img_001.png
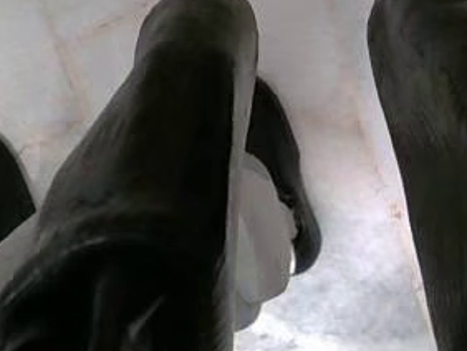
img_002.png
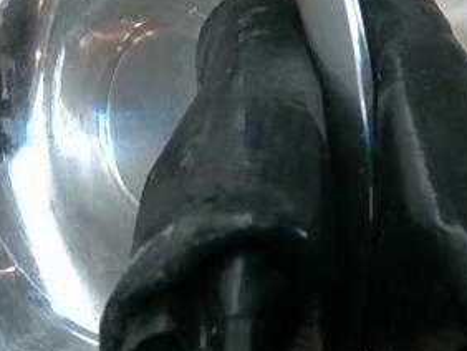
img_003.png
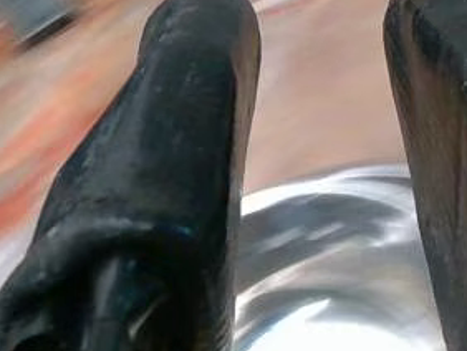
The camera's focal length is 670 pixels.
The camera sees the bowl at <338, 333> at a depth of 0.225 metres.
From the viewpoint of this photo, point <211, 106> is 0.067 metres away.
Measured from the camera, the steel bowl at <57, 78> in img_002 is 0.153 metres away.
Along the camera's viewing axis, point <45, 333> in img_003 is 0.074 metres out.
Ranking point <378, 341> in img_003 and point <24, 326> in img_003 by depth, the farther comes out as point <378, 341> in img_003.
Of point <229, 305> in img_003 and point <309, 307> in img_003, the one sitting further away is point <309, 307> in img_003.
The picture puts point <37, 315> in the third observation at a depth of 0.075 metres.
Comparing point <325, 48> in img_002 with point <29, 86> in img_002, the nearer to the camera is point <325, 48> in img_002.
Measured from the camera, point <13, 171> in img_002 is 0.161 metres away.
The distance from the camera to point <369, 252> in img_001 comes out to 0.635 metres.
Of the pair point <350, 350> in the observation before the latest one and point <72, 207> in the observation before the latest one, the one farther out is point <72, 207> in the observation before the latest one.
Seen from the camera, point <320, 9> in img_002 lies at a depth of 0.067 metres.
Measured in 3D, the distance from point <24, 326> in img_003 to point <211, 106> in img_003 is 0.031 metres.
